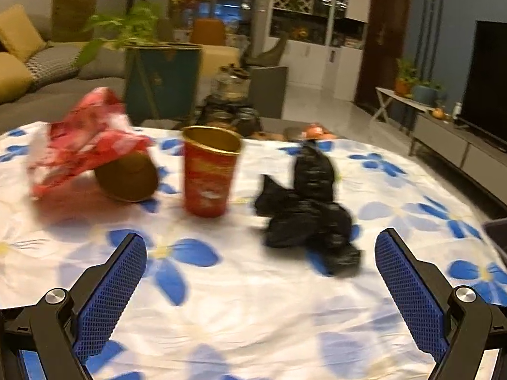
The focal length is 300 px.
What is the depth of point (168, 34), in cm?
268.7
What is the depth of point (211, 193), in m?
0.287
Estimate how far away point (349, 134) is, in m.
2.657
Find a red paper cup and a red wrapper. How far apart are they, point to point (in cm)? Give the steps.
Red paper cup: at (206, 151), depth: about 26.7 cm
Red wrapper: at (96, 134), depth: about 22.9 cm
Difference across the image: about 9.6 cm
Depth difference = 26.7 - 22.9 = 3.8 cm
Straight-line distance = sqrt(difference across the image^2 + depth difference^2) = sqrt(9.6^2 + 3.8^2) = 10.3 cm
